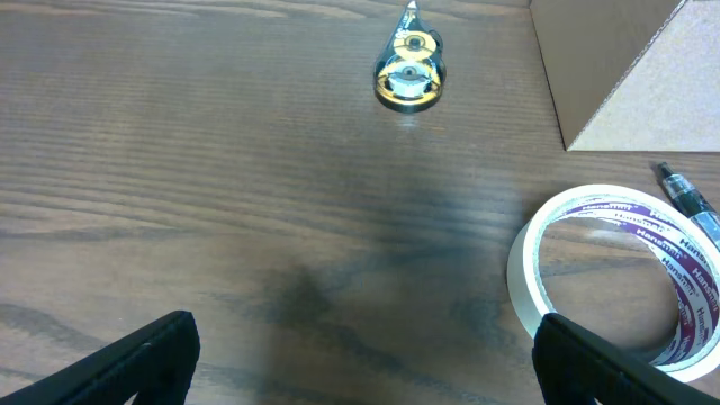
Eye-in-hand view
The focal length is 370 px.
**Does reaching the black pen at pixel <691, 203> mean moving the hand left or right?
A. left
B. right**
B. right

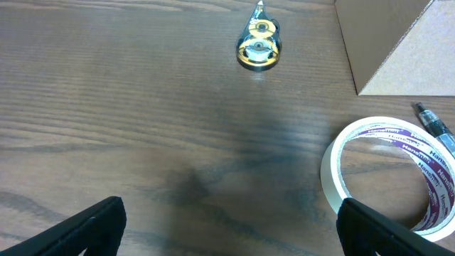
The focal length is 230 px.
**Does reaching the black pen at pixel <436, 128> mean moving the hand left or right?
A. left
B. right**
B. right

